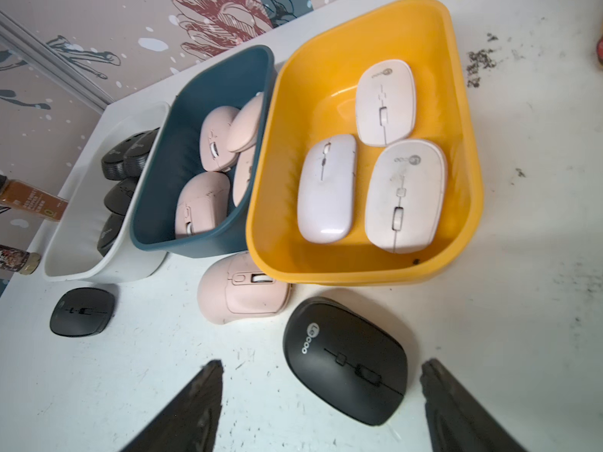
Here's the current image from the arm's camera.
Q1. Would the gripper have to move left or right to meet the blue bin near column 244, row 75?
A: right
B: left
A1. B: left

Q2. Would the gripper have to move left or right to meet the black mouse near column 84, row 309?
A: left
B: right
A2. A: left

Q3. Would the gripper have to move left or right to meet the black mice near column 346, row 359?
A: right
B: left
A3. A: right

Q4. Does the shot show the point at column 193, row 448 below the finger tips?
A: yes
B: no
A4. A: yes

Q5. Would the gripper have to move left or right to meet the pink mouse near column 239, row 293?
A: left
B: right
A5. A: left

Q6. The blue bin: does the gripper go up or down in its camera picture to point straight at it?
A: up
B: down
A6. A: up

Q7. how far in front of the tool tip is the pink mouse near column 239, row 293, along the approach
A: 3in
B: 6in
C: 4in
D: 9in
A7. C: 4in

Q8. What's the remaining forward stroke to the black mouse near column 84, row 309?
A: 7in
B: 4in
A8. A: 7in

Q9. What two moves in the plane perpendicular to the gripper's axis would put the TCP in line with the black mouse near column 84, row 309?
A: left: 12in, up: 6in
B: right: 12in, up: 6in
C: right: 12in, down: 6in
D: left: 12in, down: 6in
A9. D: left: 12in, down: 6in

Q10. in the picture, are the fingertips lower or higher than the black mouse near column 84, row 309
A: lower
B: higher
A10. A: lower

